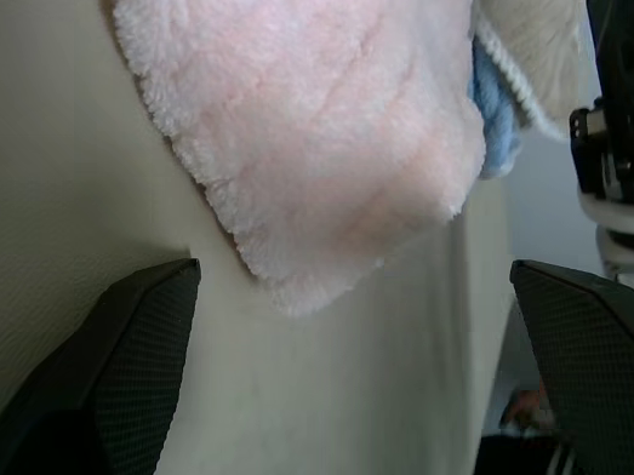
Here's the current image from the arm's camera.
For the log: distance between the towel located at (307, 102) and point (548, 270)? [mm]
About 55 millimeters.
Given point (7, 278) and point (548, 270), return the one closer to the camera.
Point (7, 278).
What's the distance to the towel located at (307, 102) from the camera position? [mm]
About 90 millimeters.
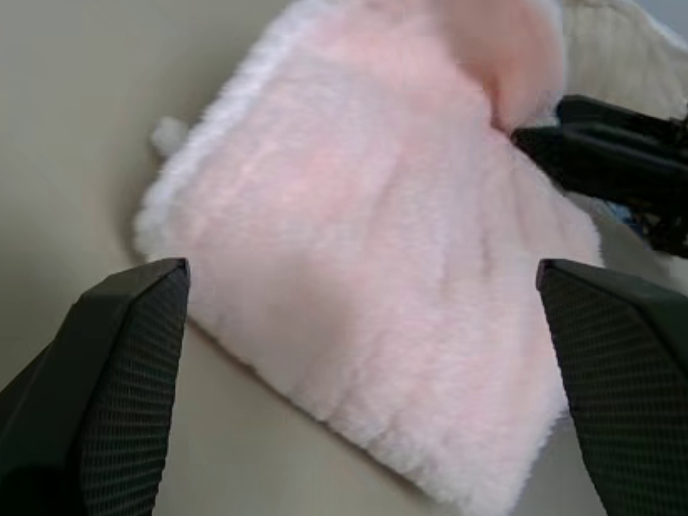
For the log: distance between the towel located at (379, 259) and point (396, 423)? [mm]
About 44 millimeters.
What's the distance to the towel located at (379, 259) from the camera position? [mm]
About 183 millimeters.
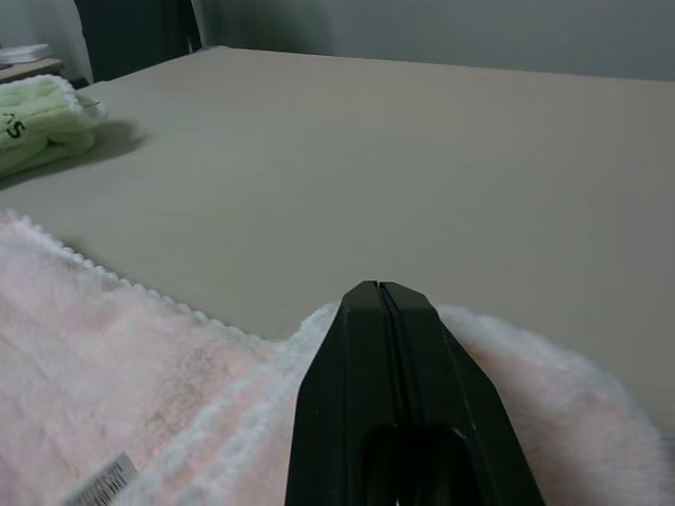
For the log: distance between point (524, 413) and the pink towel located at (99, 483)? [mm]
About 121 millimeters.
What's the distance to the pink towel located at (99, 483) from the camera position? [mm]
About 123 millimeters.
